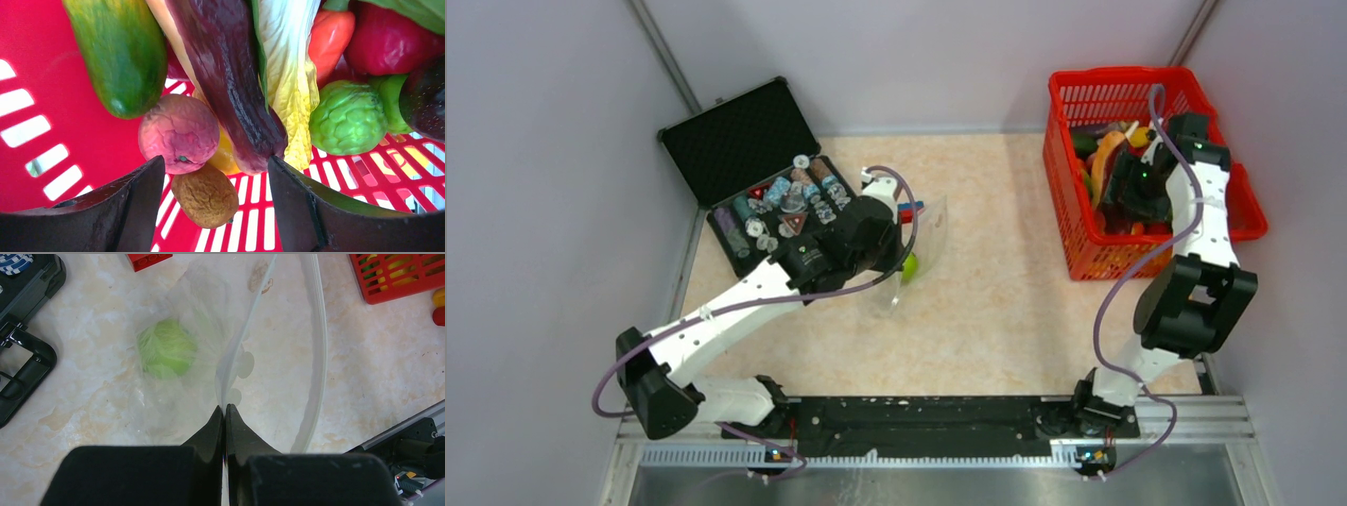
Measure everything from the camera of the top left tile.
Calculate the distance from the red basket at pixel (41, 63) to the green fruit at pixel (348, 116). Give it in cm. Tell me briefly.
About 22.4 centimetres.
How far is the purple eggplant at pixel (230, 79) from where the picture was taken, in cm? Tell me briefly.
12.0 centimetres, roughly.
What's the camera depth reading for the spot at pixel (172, 140), in cm? Tell me briefly.
16.3 centimetres, roughly.
Okay, the pink fruit at pixel (178, 132) versus the cucumber at pixel (120, 52): which one's closer to the camera? Tell me briefly.
I'd say the cucumber.
At what distance from the camera does the lettuce leaf at pixel (286, 79) appear, in cm? Tell me briefly.
It's about 18.5 centimetres away.
